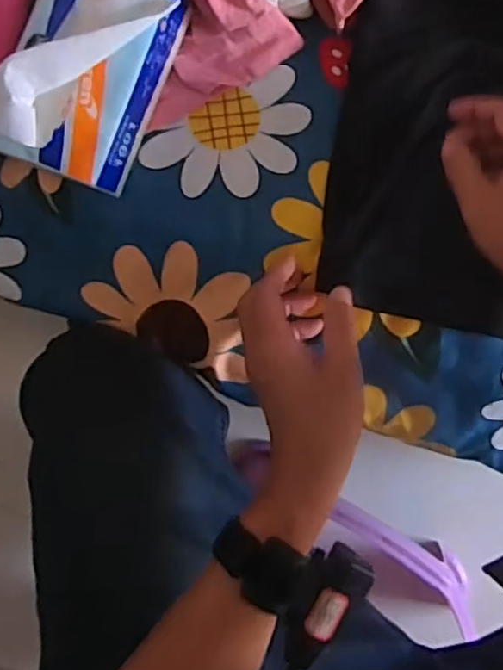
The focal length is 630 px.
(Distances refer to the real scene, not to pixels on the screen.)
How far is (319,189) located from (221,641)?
0.990 feet

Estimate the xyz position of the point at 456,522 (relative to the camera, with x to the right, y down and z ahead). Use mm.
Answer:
(318, 275, 1008)

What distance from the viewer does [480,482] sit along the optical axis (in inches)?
39.15

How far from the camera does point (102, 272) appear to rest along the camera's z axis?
516 millimetres

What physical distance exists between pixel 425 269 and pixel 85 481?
0.306m

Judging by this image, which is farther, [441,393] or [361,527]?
[361,527]

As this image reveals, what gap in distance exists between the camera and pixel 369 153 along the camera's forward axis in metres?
0.465

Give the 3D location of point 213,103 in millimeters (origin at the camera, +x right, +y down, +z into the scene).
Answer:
(-29, -184, 475)

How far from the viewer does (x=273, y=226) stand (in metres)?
0.483

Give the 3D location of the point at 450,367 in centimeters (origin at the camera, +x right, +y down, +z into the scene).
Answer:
(15.8, 2.2, 49.6)

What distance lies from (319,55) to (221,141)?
10.7 centimetres

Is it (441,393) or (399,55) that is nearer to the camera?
(399,55)

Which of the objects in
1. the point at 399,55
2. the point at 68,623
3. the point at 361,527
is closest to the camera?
the point at 399,55

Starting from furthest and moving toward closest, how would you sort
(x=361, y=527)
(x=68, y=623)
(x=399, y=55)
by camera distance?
1. (x=361, y=527)
2. (x=68, y=623)
3. (x=399, y=55)

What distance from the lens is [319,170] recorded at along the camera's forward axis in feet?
1.555

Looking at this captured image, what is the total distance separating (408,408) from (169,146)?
0.942 ft

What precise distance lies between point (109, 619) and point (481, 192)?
390 mm

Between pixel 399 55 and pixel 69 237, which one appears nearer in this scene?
pixel 399 55

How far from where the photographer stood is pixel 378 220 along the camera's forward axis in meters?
0.472

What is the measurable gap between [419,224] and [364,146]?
0.074 m

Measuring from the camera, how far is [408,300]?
485 mm

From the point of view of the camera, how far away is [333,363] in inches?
16.65

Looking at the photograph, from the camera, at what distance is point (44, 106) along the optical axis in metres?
0.417
